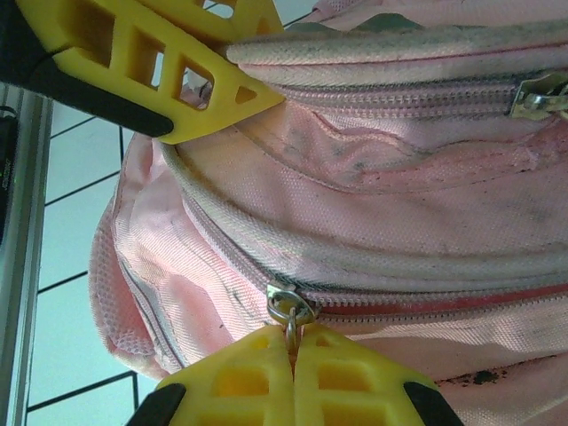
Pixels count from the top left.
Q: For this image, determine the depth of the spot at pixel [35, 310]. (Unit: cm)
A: 31.8 cm.
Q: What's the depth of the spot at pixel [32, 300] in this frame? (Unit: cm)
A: 32.4 cm.
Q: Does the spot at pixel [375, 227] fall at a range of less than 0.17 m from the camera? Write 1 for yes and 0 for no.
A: 1
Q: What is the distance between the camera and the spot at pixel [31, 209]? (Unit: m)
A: 0.380 m.
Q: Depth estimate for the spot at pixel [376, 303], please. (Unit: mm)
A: 88 mm.
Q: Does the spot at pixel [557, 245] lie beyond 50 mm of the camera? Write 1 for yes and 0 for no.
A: 1
